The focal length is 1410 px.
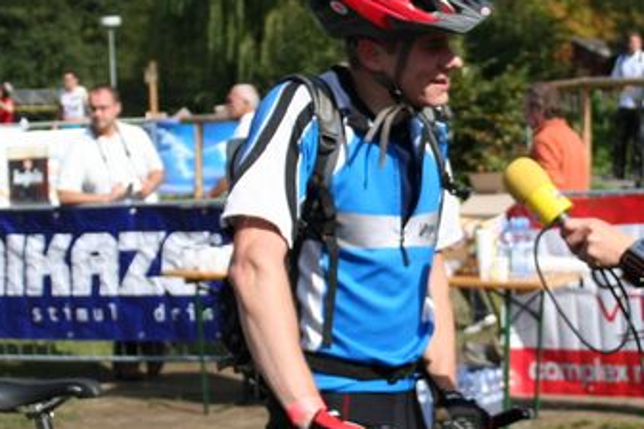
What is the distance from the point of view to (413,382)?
11.0 feet

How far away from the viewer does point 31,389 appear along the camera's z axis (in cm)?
343

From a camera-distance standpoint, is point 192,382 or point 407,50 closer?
point 407,50

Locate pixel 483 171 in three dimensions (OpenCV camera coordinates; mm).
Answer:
(2636, -703, 22769)

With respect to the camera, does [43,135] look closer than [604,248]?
No

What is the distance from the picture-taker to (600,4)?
47.1 meters

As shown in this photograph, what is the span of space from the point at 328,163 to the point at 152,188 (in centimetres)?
854

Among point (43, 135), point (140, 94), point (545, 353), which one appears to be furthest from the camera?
point (140, 94)

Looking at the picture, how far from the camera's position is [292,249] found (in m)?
3.27

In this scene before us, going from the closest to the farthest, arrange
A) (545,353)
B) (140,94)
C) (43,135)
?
(545,353) < (43,135) < (140,94)

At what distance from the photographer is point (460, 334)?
37.5ft

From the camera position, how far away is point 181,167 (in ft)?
75.4

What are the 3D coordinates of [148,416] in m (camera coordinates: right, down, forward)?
(-1.14, 1.33, 9.43)

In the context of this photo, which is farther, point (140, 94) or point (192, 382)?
point (140, 94)

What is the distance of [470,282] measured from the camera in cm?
865

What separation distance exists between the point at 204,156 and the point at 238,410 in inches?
536

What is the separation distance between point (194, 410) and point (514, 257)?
7.90 feet

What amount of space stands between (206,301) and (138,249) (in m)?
0.73

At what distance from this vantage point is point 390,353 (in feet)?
10.8

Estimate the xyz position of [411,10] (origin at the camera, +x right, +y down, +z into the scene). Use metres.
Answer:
(0.20, -0.46, 3.16)

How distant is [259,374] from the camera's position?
313 centimetres

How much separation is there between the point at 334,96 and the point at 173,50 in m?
41.6

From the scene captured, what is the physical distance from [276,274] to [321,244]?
7.6 inches
